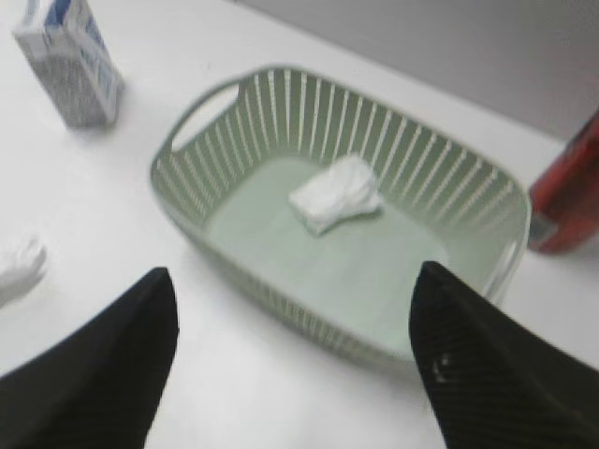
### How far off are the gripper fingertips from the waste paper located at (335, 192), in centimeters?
21.7 cm

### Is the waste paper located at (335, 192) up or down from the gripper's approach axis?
down

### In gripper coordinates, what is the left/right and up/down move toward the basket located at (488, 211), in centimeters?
right: 12.3 cm and down: 4.9 cm

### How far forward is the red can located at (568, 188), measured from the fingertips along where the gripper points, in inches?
6.6 in

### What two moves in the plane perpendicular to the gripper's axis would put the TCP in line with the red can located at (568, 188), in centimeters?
right: 17.5 cm and down: 3.7 cm

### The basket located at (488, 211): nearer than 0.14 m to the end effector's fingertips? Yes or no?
no

